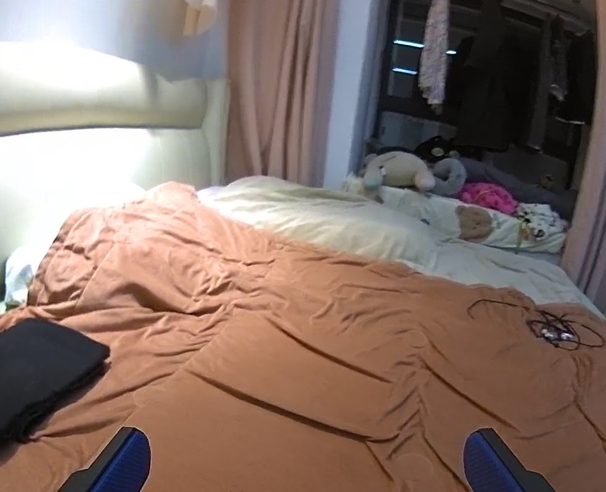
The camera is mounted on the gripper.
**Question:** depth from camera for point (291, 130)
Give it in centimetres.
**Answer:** about 170.8 centimetres

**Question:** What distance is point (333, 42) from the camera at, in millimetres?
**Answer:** about 1601 millimetres

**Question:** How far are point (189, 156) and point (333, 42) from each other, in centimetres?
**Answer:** about 84.7 centimetres

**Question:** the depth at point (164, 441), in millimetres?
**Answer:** about 386 millimetres

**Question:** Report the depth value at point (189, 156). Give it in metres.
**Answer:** about 1.578 metres

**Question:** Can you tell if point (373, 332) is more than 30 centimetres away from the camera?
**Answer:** yep

